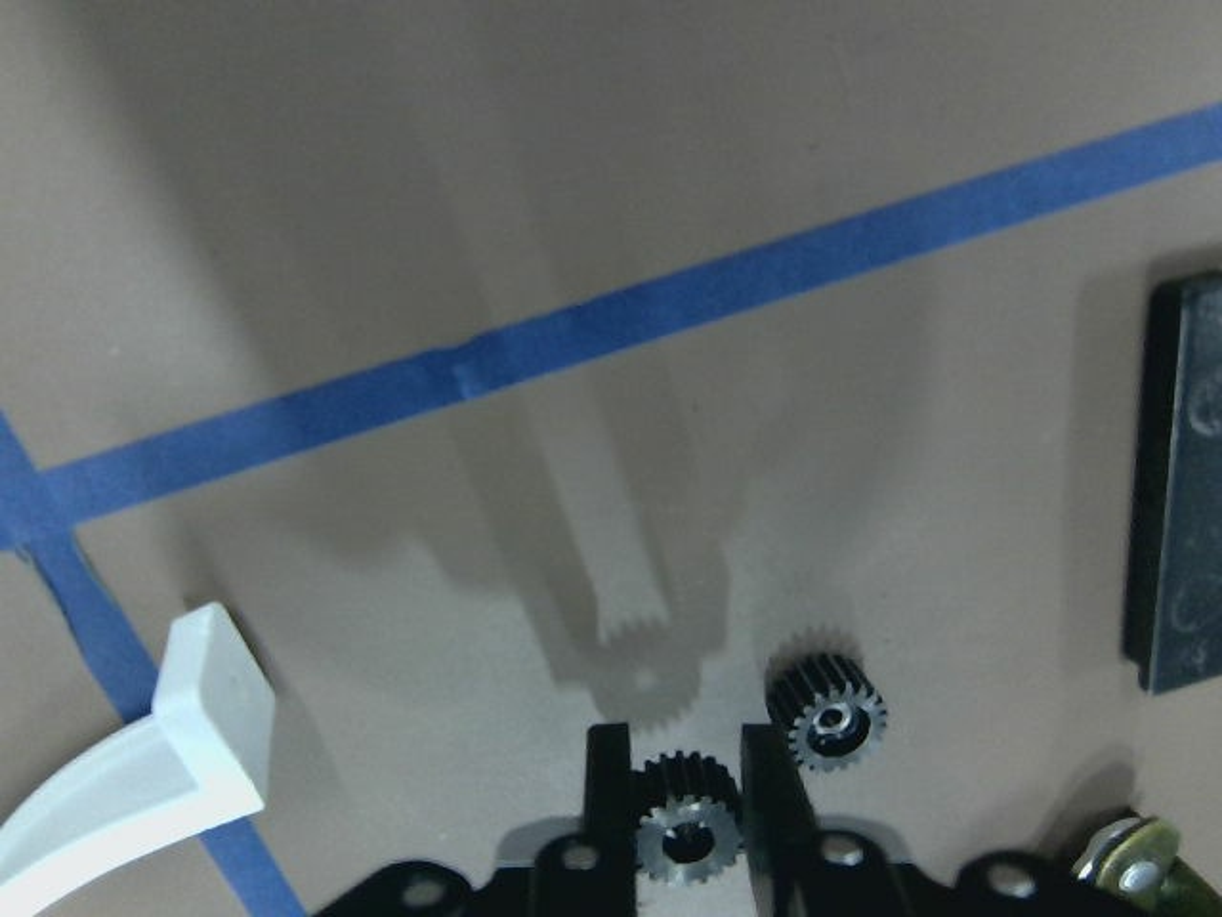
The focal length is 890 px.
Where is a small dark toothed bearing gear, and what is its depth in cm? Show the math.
Position in the image: (825, 702)
Edge pixels: (796, 661), (858, 760)
Span in pixels = √((858 − 796)² + (760 − 661)²) = 117 px
True span ≈ 2.3 cm
Depth = focal length × true span ÷ span in pixels = 890 × 2.3 ÷ 117 = 17.5 cm
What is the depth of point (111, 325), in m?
0.13
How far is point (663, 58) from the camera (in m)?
0.13
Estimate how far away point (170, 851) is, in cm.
16.7
